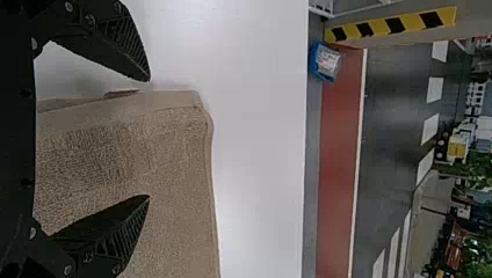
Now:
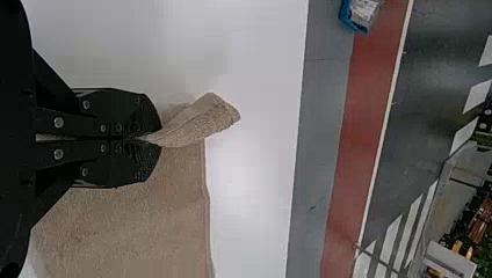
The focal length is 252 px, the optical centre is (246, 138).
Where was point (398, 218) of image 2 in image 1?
[381, 254]
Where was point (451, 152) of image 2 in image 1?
[418, 182]
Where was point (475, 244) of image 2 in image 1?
[454, 272]
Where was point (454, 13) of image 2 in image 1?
[400, 61]
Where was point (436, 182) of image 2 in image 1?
[410, 212]
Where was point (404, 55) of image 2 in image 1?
[365, 98]
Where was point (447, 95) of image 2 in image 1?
[406, 130]
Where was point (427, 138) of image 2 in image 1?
[396, 171]
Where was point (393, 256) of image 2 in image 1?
out of view
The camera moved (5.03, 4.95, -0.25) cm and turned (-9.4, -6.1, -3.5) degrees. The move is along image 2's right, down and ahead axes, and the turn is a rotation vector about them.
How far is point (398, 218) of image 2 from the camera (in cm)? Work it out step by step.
Same point in image 1: (381, 254)
Lens distortion: small
Without the rotation = (381, 254) rotated by (9.4, 6.1, 3.5) degrees = (401, 221)
Disparity in x = 401 − 398 = 3 px, too small to triangulate
Estimated depth ≈ 426.6 cm
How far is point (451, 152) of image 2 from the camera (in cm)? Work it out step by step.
Same point in image 1: (418, 182)
Lens distortion: small
Without the rotation = (418, 182) rotated by (9.4, 6.1, 3.5) degrees = (455, 154)
Disparity in x = 455 − 451 = 4 px, too small to triangulate
Estimated depth ≈ 569.9 cm
